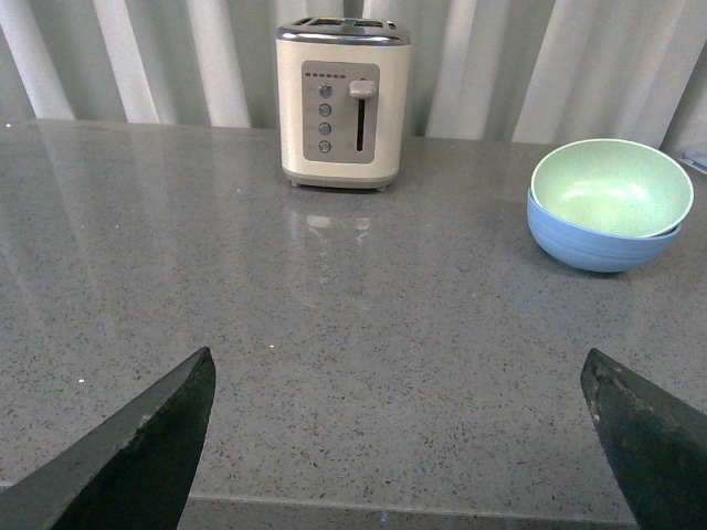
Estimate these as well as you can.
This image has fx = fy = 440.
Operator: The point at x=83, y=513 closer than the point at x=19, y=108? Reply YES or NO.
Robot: YES
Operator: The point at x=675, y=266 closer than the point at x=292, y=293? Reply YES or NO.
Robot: NO
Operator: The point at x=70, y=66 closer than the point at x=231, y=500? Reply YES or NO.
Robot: NO
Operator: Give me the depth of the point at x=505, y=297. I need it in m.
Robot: 0.377 meters
